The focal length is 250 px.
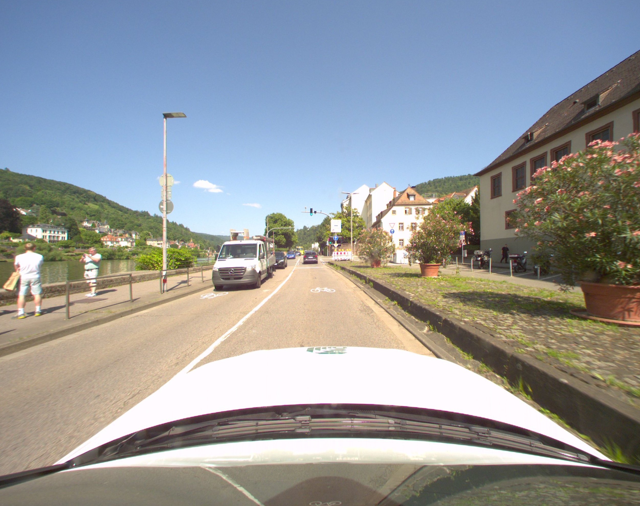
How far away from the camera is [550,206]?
165 inches

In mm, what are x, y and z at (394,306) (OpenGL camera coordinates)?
(1917, -1334, -6295)

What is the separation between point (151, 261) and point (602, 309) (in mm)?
22469

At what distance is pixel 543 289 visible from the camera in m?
6.74

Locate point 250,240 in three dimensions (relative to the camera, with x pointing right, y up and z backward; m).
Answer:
(-3.45, 0.60, -12.25)

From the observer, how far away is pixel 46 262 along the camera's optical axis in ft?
21.2

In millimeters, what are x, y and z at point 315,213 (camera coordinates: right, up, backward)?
(-557, 4715, -29608)

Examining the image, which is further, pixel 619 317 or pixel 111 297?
pixel 111 297

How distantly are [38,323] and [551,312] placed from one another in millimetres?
10277

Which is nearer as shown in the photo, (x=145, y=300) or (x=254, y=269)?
(x=145, y=300)

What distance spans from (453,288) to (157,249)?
21.1 metres

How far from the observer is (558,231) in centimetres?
411

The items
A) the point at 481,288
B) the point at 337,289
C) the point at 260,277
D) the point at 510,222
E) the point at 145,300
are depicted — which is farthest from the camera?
the point at 260,277

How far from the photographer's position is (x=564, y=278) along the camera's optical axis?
4.30 m

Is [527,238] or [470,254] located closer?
[527,238]

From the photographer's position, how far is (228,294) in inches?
375

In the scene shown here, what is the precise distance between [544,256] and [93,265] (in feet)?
42.2

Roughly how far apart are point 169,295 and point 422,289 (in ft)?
28.2

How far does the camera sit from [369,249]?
15.9 meters

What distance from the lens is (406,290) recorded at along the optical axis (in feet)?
21.9

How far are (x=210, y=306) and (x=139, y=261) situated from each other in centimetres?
1505

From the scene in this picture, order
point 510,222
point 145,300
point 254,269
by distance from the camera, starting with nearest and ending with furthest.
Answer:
point 510,222 < point 145,300 < point 254,269

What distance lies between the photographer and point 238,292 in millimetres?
10085
